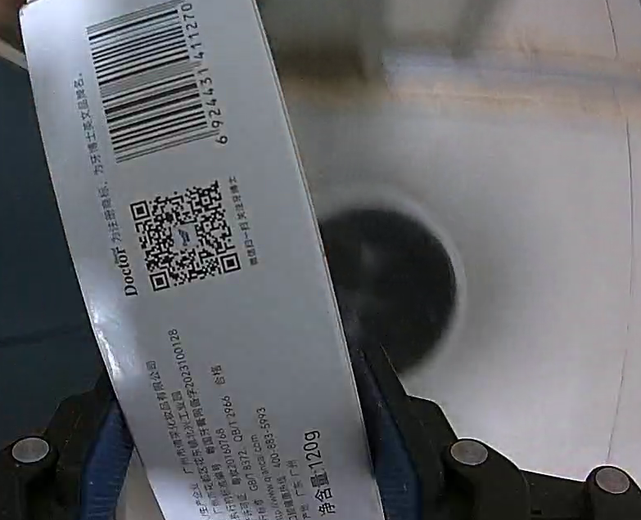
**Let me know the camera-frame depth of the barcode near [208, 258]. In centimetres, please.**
9.3 cm

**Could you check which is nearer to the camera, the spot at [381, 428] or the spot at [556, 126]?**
the spot at [381, 428]

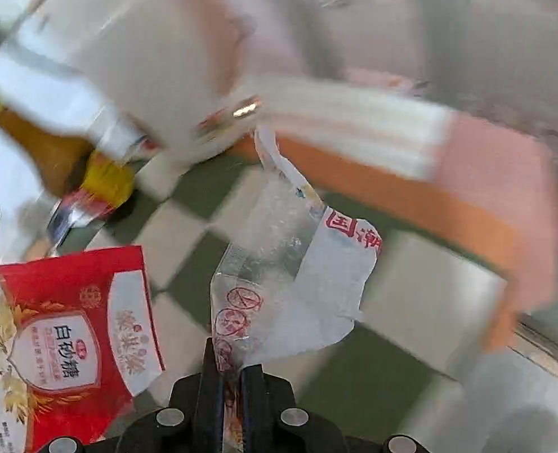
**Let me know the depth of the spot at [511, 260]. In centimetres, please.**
20.4 cm

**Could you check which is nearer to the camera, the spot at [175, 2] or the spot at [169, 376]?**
the spot at [175, 2]

